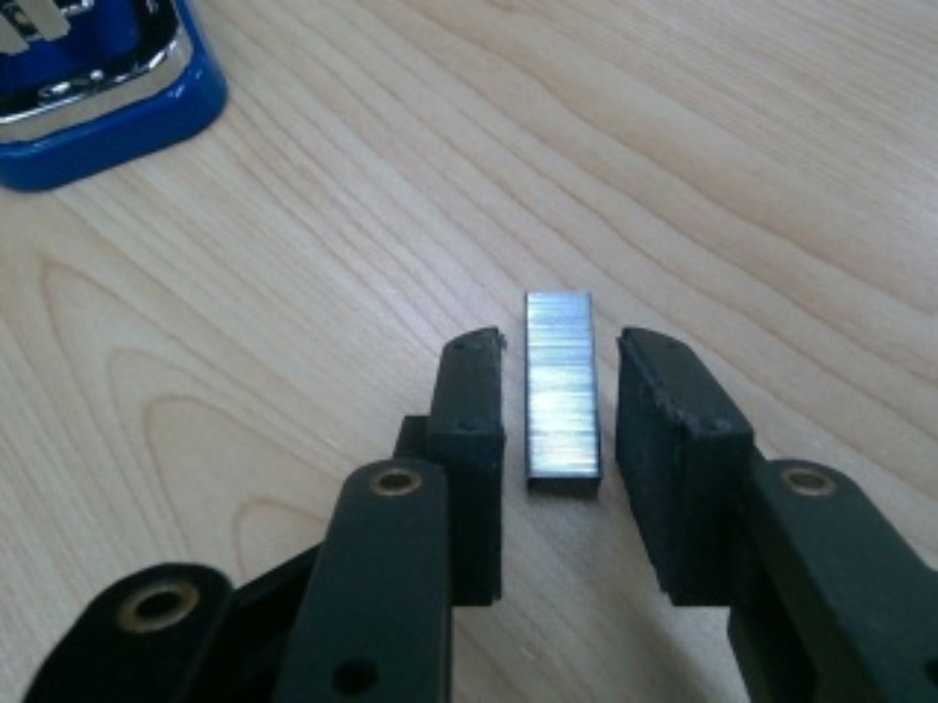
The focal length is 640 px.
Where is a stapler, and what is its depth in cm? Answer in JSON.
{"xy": [83, 80], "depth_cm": 14.0}
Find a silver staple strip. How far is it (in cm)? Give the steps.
Position in the image: (561, 405)
Edge pixels: (561, 293), (564, 478)
Span in the image = √((564 - 561)² + (478 - 293)²) = 185 px
Actual span ≈ 2.9 cm
Depth = focal length · actual span / span in the image = 640 · 2.9 / 185 = 10.0 cm
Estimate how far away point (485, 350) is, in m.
0.088
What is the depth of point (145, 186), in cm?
14.8
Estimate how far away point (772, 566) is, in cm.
6.0
